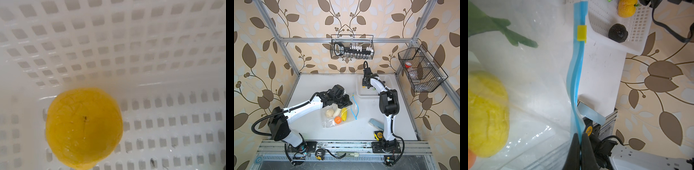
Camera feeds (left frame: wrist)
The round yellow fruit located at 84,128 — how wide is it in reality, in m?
0.052 m.
